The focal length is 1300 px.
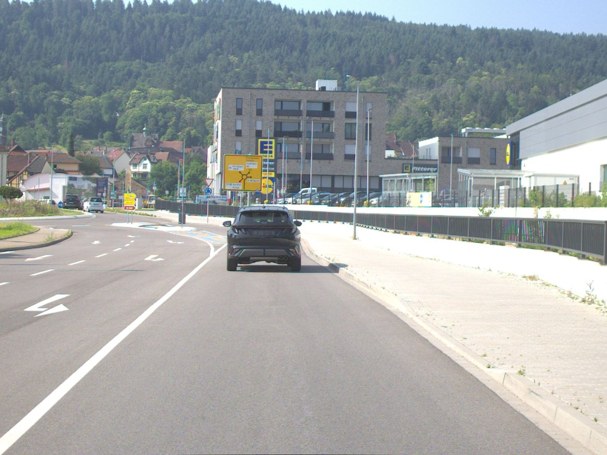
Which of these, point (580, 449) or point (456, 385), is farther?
point (456, 385)

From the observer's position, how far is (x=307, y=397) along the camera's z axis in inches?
425

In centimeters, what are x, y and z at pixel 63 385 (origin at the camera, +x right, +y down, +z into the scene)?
(-212, 138, 1142)

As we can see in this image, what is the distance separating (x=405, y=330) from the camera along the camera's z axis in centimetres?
1730

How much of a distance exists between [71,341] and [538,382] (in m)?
6.28

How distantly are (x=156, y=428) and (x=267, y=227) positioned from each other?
22382 mm

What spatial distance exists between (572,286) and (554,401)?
14542mm

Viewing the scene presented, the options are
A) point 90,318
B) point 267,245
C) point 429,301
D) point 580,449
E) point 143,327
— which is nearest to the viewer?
point 580,449

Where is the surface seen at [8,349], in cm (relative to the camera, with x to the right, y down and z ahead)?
(-328, 135, 1439)

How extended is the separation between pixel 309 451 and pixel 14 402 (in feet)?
10.1

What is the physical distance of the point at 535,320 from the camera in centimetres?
1831

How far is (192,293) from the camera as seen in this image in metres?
24.6

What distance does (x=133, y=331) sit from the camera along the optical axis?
651 inches

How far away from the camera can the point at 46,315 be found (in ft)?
62.5

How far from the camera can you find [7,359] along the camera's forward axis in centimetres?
1328

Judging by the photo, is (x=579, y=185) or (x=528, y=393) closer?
(x=528, y=393)

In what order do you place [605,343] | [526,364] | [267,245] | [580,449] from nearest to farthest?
1. [580,449]
2. [526,364]
3. [605,343]
4. [267,245]

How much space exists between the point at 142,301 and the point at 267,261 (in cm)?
972

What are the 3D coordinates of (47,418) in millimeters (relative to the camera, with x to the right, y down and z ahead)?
(-1898, 1406, 9593)

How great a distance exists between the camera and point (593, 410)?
972 centimetres

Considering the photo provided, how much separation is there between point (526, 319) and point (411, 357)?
187 inches

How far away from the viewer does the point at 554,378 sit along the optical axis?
11.7 meters

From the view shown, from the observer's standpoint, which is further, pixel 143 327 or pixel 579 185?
pixel 579 185
